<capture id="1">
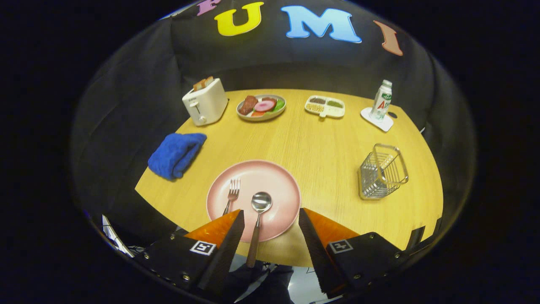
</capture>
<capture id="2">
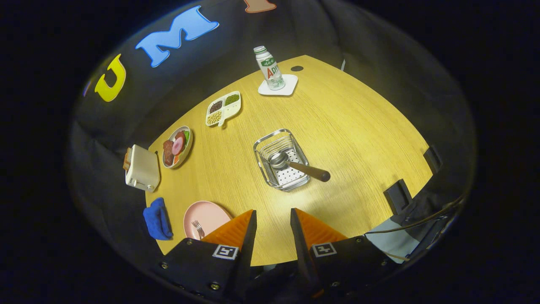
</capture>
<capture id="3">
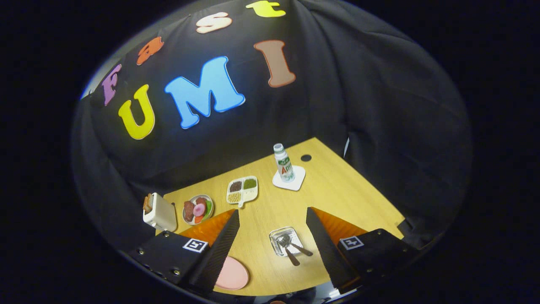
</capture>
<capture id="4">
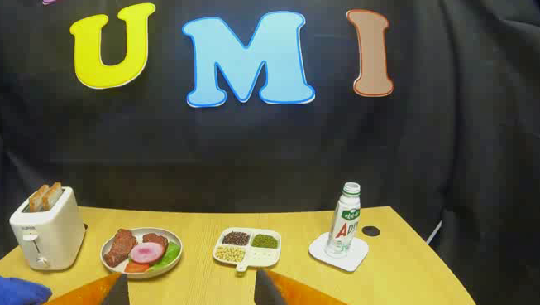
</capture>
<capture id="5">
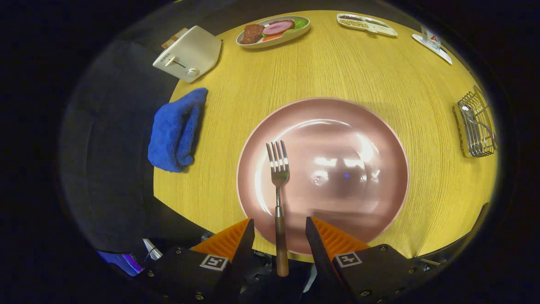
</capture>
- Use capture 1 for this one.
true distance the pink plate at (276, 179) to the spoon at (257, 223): 11.4 cm
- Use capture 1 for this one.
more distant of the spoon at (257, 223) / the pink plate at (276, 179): the pink plate
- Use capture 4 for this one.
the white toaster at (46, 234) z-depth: 38.1 cm
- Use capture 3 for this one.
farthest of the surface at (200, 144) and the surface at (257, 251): the surface at (200, 144)
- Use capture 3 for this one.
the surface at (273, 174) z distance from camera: 70.1 cm
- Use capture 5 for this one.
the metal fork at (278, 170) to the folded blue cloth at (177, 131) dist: 19.6 cm
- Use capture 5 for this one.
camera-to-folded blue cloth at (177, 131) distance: 23.1 cm
